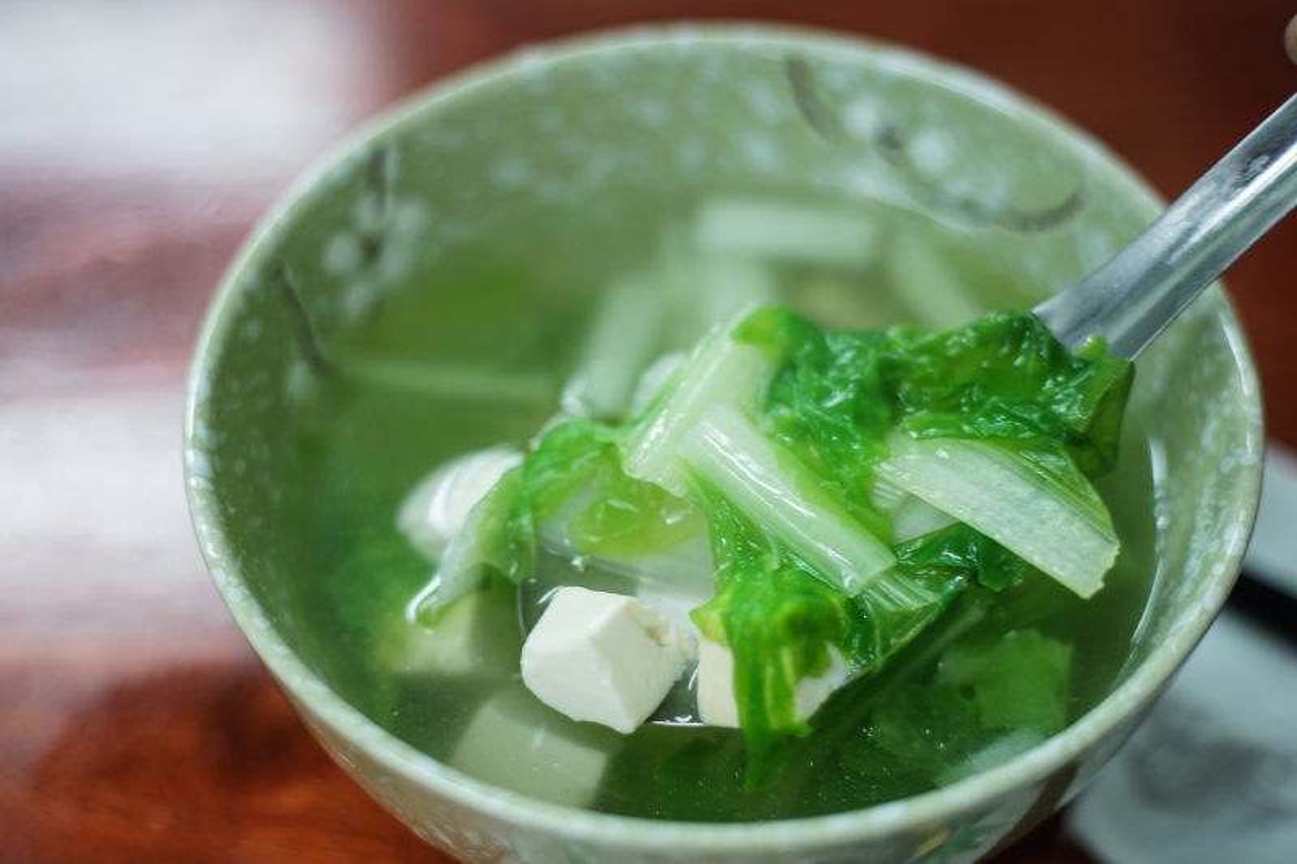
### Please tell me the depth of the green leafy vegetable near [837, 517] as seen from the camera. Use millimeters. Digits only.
180

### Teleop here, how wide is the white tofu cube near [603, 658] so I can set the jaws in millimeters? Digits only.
17

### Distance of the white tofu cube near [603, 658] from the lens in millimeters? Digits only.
176

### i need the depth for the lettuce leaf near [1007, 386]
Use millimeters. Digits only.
191

